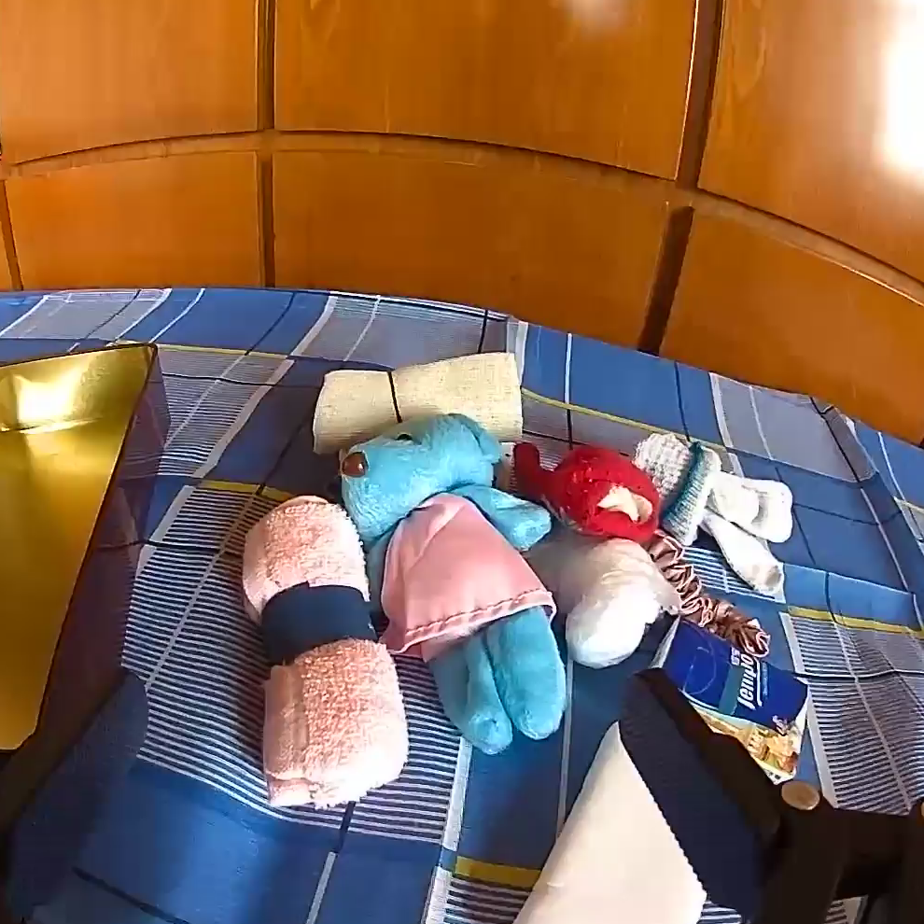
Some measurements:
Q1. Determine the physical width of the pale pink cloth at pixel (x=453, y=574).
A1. 55mm

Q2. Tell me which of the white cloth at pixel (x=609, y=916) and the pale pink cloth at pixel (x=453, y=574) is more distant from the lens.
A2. The pale pink cloth

